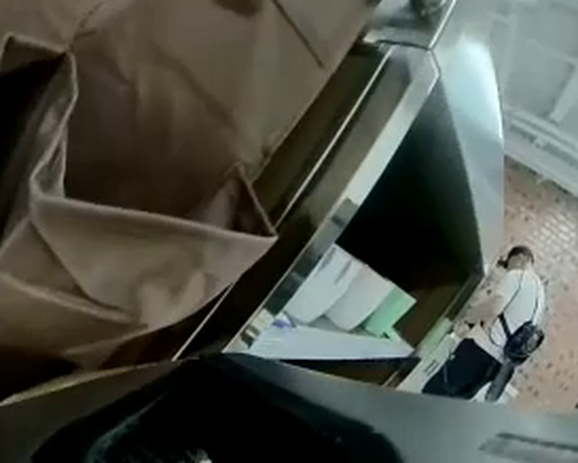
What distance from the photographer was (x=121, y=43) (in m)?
0.090

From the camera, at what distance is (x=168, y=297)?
4.48 inches

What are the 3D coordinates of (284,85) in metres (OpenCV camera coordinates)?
(0.001, -0.070, 0.147)

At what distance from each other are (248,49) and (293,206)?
3.38 inches

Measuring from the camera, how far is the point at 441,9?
0.168 m

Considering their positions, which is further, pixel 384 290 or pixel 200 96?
pixel 384 290

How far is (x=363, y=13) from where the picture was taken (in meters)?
0.155

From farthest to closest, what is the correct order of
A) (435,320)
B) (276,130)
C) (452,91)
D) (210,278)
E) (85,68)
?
(435,320)
(452,91)
(276,130)
(210,278)
(85,68)

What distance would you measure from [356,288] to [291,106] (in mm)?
343

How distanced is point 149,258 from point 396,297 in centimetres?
54.2

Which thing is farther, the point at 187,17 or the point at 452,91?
the point at 452,91

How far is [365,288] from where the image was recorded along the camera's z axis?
457 mm

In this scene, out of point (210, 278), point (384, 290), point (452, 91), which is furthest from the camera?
point (384, 290)

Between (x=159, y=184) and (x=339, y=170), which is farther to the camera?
(x=339, y=170)

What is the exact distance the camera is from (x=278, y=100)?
0.150 m

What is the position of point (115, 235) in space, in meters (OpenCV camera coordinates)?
(-0.048, 0.002, 0.080)

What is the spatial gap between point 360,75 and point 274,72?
6.2 centimetres

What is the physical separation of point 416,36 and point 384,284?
13.69 inches

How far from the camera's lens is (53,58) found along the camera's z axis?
0.247 ft

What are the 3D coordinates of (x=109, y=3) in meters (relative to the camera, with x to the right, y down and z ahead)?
(-0.057, -0.078, 0.078)

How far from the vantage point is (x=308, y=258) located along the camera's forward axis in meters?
0.179

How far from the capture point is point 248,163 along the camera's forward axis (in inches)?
6.33

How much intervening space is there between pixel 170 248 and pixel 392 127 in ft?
0.451
